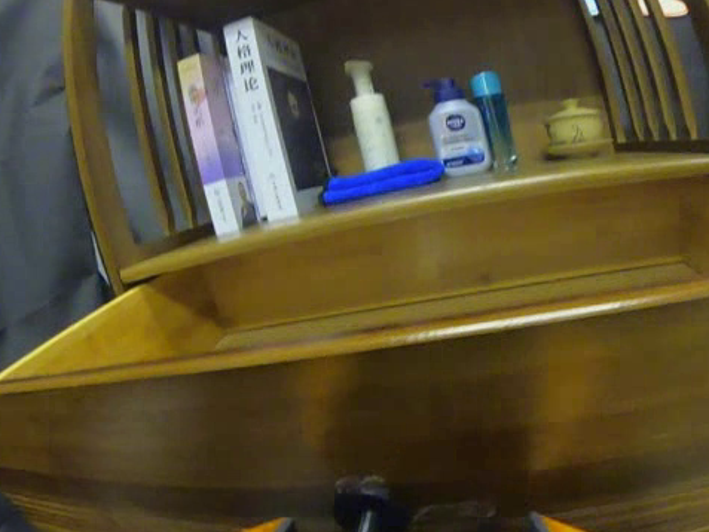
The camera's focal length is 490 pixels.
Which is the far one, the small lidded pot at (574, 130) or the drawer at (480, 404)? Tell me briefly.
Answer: The small lidded pot is further away.
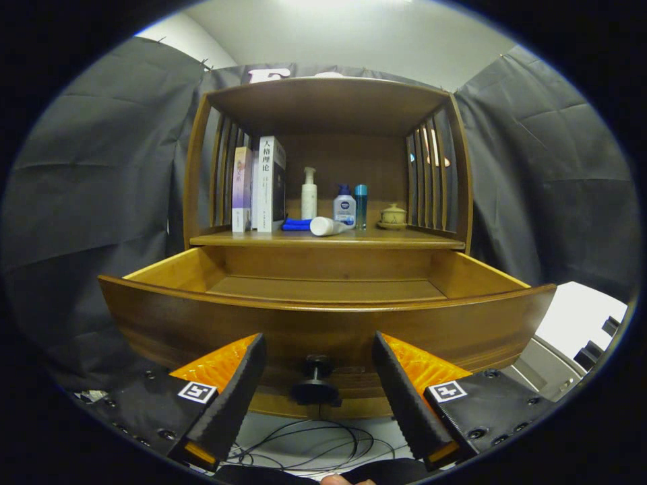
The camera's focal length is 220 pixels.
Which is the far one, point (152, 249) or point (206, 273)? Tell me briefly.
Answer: Point (152, 249) is further away.
